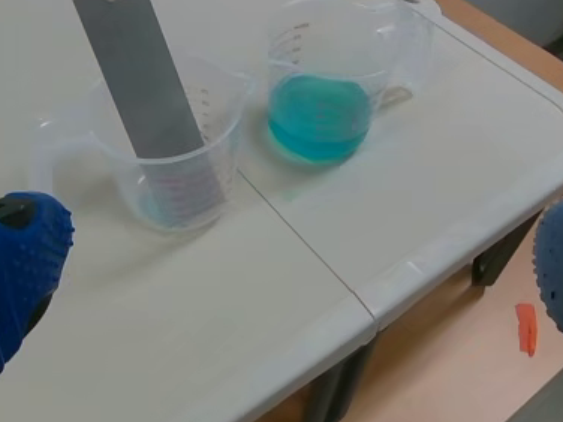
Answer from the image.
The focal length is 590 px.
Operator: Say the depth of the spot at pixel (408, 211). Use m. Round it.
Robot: About 0.41 m.
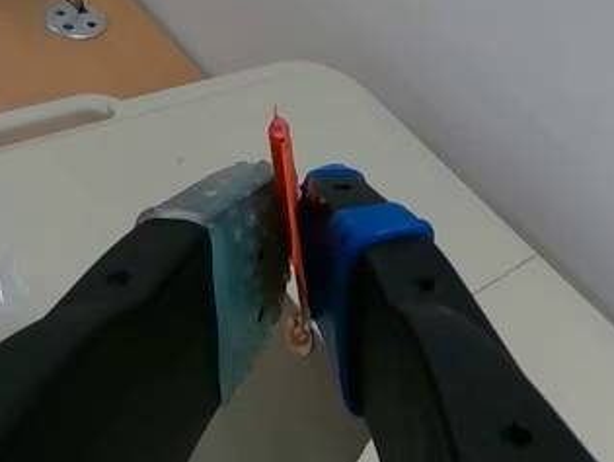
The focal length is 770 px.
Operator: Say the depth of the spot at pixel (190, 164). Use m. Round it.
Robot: About 0.57 m.
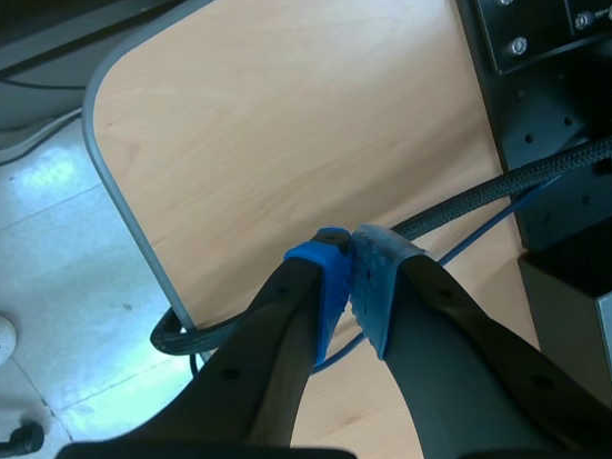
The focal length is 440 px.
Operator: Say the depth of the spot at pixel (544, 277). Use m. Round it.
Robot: About 0.29 m.
